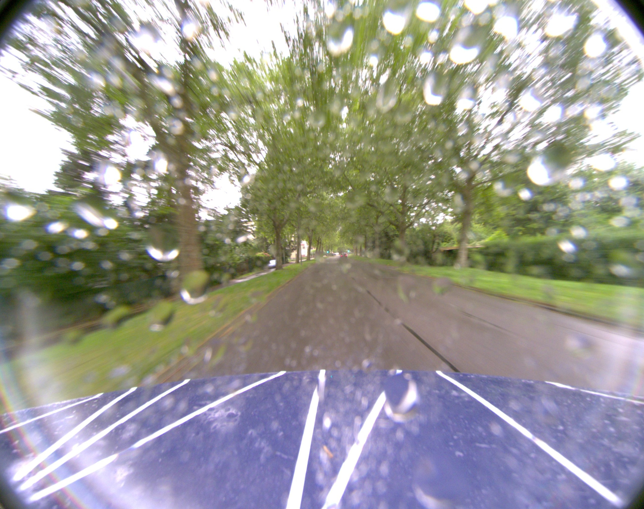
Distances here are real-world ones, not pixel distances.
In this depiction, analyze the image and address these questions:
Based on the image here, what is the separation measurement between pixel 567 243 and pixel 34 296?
24177mm

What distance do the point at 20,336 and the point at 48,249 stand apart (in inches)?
125

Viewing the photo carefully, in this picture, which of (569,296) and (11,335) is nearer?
(569,296)

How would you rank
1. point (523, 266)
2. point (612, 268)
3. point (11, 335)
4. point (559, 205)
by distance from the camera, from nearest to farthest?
1. point (11, 335)
2. point (612, 268)
3. point (523, 266)
4. point (559, 205)

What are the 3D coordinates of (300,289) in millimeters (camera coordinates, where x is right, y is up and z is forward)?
(-1053, -1532, 10635)

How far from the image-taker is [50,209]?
32.9 feet

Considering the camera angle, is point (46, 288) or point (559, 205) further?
point (559, 205)

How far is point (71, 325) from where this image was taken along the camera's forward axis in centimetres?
951

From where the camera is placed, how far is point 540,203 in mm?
32025

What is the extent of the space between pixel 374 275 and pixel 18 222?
53.8 ft

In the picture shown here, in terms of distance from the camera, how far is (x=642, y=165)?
4806 cm

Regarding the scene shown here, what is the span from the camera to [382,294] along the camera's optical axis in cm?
855

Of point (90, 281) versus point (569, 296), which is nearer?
point (569, 296)

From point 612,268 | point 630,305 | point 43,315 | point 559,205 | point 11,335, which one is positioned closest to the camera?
point 630,305

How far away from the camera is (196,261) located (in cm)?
738

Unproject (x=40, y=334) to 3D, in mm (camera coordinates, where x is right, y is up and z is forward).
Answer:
(-10545, -2865, 8421)

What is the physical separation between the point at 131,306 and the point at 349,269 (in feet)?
50.8

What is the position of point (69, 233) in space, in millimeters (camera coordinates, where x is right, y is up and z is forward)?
(-10065, 938, 8956)

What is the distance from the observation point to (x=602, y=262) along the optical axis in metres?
10.9

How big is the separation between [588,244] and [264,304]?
1645cm

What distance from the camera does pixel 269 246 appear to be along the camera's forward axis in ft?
177

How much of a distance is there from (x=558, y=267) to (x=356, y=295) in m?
13.1

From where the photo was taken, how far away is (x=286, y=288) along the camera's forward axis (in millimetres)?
11164
